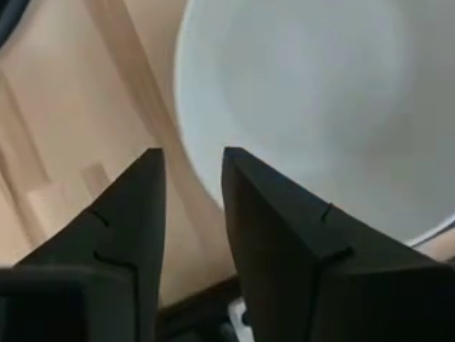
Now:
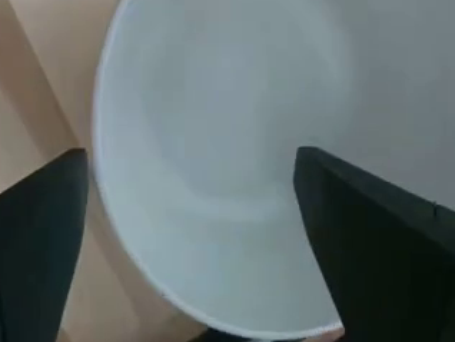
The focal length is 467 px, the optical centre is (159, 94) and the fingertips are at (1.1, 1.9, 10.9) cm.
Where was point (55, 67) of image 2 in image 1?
[146, 34]
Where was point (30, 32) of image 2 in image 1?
[129, 2]
